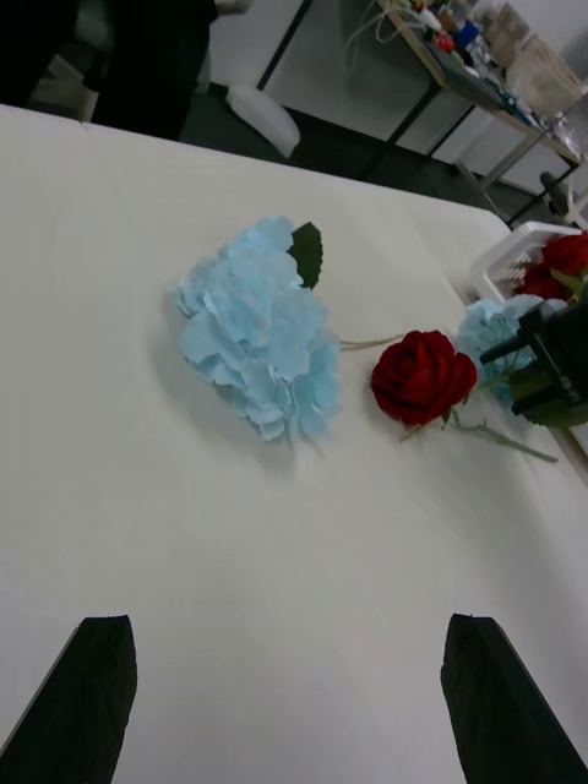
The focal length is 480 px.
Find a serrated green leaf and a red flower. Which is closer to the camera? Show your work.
Serrated green leaf: at (306, 249), depth ≈ 36.9 cm
Red flower: at (413, 380), depth ≈ 41.5 cm
Compare the depths: 36.9 < 41.5
Answer: serrated green leaf
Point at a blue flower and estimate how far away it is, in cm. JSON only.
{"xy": [250, 320], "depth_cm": 31.7}
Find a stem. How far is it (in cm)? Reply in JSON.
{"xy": [484, 429], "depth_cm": 53.4}
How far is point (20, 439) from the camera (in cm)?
25.9
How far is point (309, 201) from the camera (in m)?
0.57
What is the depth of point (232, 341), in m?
0.32
